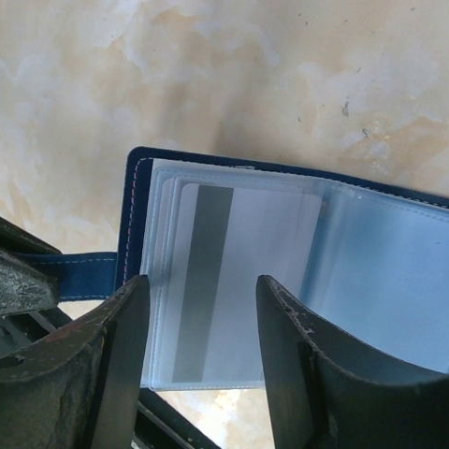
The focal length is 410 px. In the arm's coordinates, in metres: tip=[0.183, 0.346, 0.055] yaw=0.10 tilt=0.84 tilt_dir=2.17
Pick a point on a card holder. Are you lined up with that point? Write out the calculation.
Card holder: pixel (407, 268)
Going straight down, the gripper lands at: (210, 279)
Gap right in the picture: about 0.066 m
Gap up in the picture: about 0.006 m
Picture right, in the arm's axes = (cos(yaw), sin(yaw)) = (cos(0.10), sin(0.10)) = (0.995, 0.100)
Picture up, in the arm's axes = (-sin(yaw), cos(yaw)) = (-0.100, 0.995)
Move = gap right * picture right + gap up * picture up = 0.066 * (0.995, 0.100) + 0.006 * (-0.100, 0.995) = (0.065, 0.013) m
New position = tip + move = (0.183, 0.346) + (0.065, 0.013) = (0.248, 0.359) m
Length of the move = sqrt(0.065^2 + 0.013^2) = 0.066 m
Lined up (within 0.02 m)? 0.066 >= 0.02, so no
